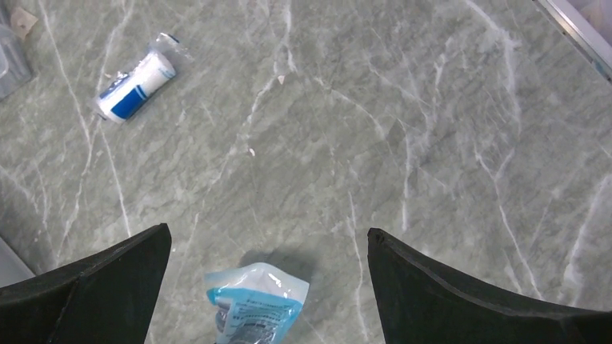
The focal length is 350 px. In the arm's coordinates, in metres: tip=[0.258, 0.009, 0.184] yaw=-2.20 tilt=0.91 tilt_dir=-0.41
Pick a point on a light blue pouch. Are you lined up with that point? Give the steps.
Light blue pouch: pixel (257, 295)
Where the gripper would land, going straight down: (326, 212)
Offset right in the picture ~ -0.054 m
Offset up in the picture ~ -0.070 m
Picture right, in the arm's axes = (cos(yaw), sin(yaw)) = (cos(-2.20), sin(-2.20)) = (-0.589, -0.808)
Picture up, in the arm's axes = (-sin(yaw), cos(yaw)) = (0.808, -0.589)
Move = offset right * picture right + offset up * picture up = -0.054 * (-0.589, -0.808) + (-0.070) * (0.808, -0.589) = (-0.025, 0.085) m
New position = tip + move = (0.258, 0.009) + (-0.025, 0.085) = (0.233, 0.094) m
Length of the move = sqrt((-0.025)**2 + 0.085**2) = 0.089 m
Lined up (within 0.02 m)? 0.089 >= 0.02, so no
